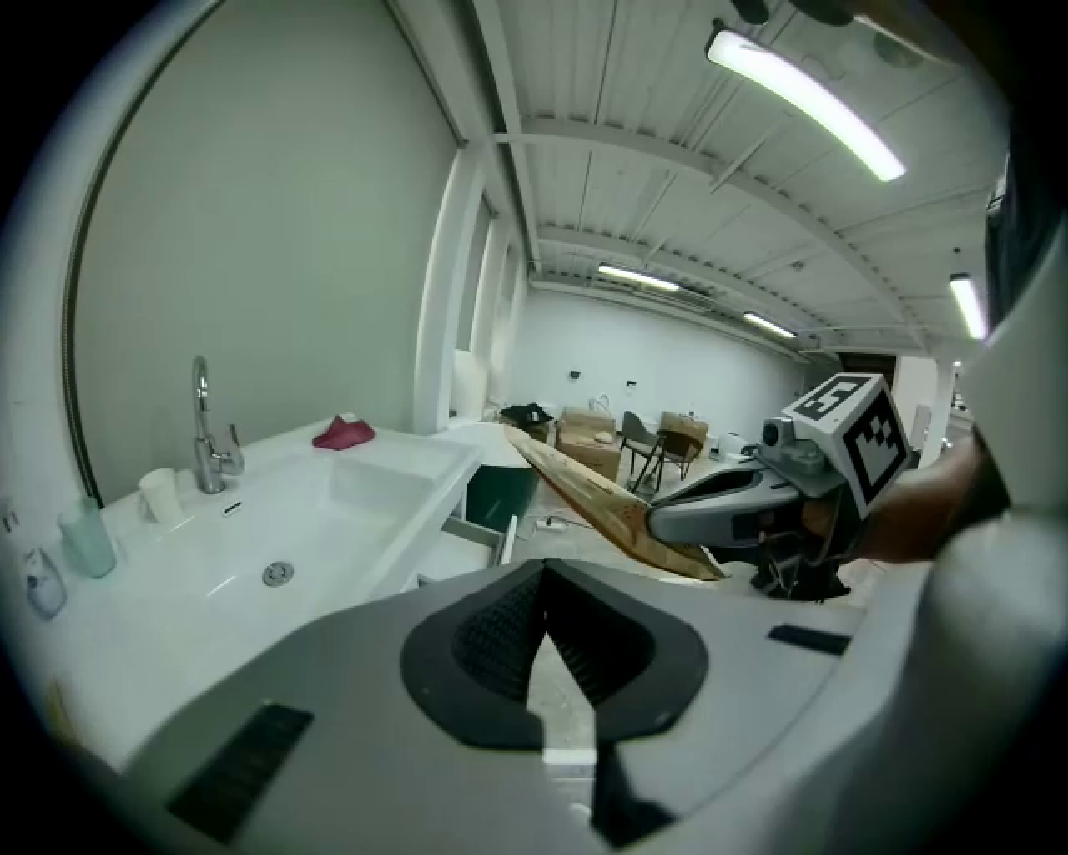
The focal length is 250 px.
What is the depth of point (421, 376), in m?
1.535
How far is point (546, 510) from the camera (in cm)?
191.2
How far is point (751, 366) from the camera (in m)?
4.332
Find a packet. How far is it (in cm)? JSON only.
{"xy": [593, 496], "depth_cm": 17.9}
